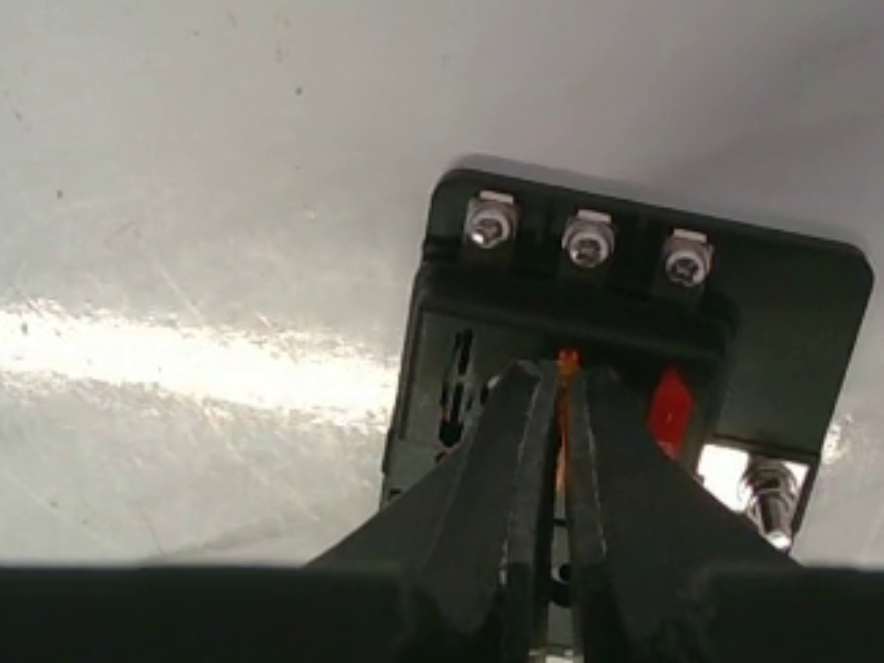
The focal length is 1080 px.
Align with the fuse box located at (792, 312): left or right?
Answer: right
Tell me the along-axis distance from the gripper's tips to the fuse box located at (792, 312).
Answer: 22 mm
